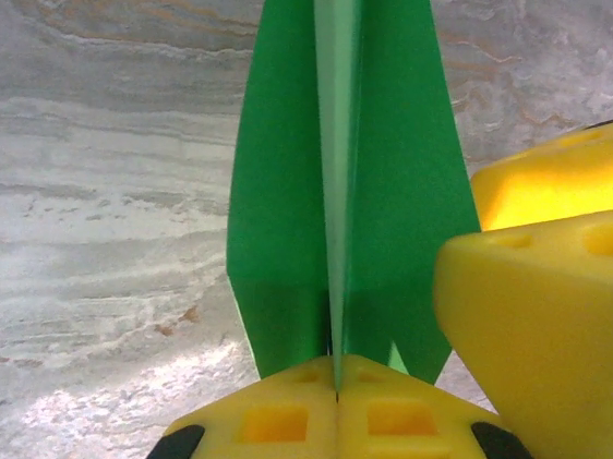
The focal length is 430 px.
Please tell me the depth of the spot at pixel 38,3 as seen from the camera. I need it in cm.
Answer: The spot at pixel 38,3 sits about 9.5cm away.
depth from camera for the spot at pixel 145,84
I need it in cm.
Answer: Approximately 10.5cm.
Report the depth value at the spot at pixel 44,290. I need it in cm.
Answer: Roughly 10.6cm.
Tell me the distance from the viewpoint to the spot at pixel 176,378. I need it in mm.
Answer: Estimated at 120mm.
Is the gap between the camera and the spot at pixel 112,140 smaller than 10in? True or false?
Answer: true
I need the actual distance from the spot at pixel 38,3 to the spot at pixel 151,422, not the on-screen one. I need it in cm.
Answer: Around 10.7cm, point to point.
